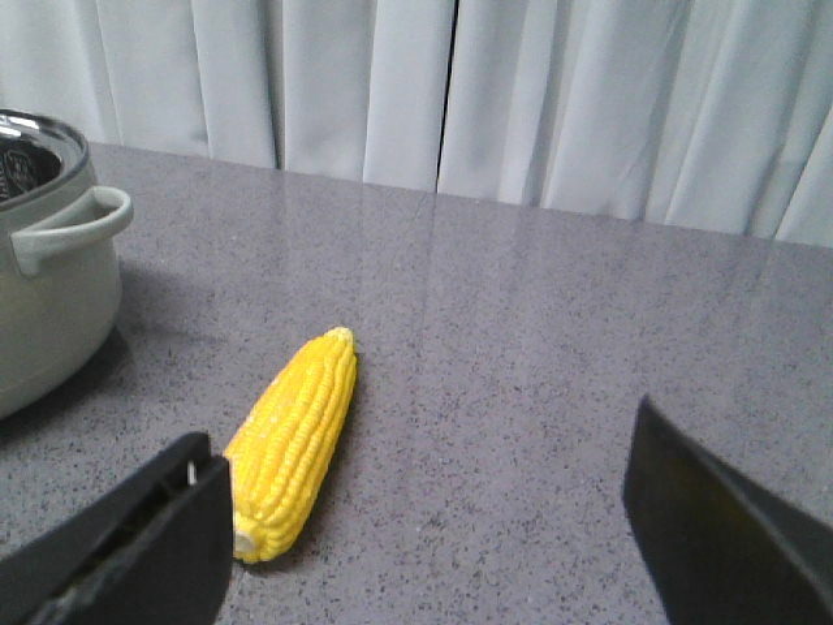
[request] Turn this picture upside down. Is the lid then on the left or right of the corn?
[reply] right
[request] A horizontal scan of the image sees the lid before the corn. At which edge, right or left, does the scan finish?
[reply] right
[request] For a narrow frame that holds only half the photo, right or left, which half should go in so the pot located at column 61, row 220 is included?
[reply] left
